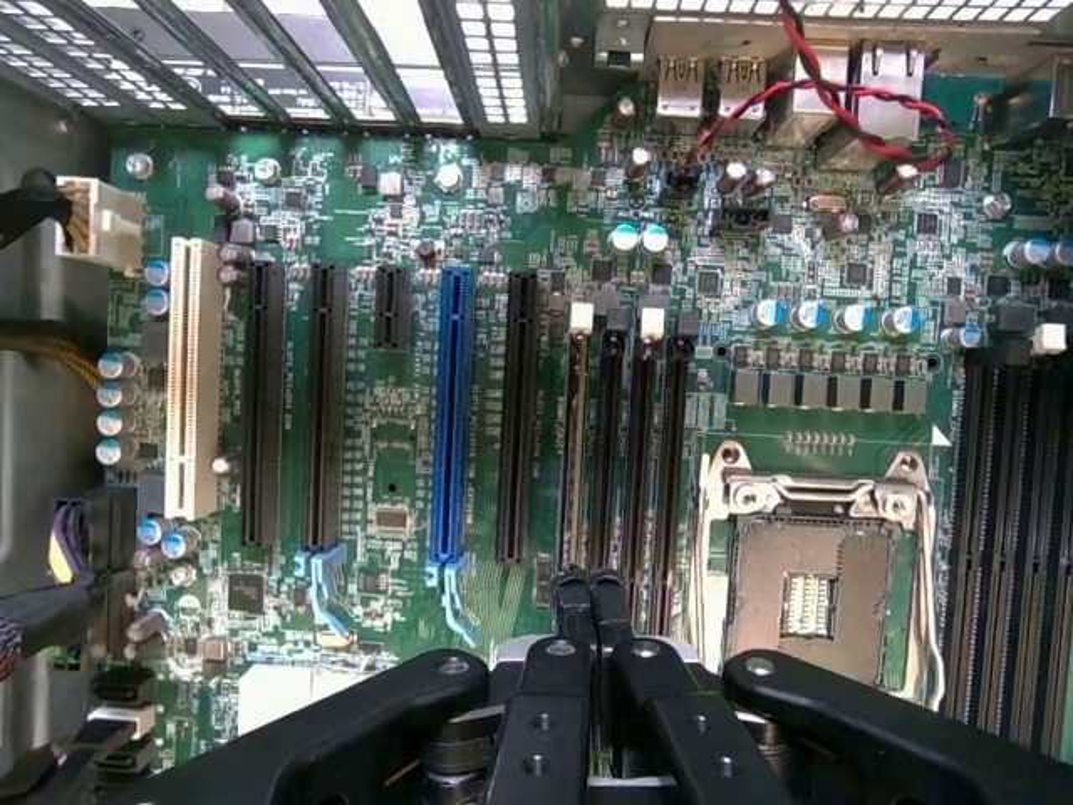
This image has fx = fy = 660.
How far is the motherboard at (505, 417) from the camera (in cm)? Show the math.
True span ≈ 27.3 cm
Endpoints: (99, 449), (965, 383)
Span in pixels = √((965 - 99)² + (449 - 383)²) = 869 px
Distance from the camera = focal length × true span / span in pixels = 660 × 27.3 / 869 = 20.7 cm
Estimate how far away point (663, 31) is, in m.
0.173
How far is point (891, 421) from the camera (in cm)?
20.7
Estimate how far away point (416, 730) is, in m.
0.094
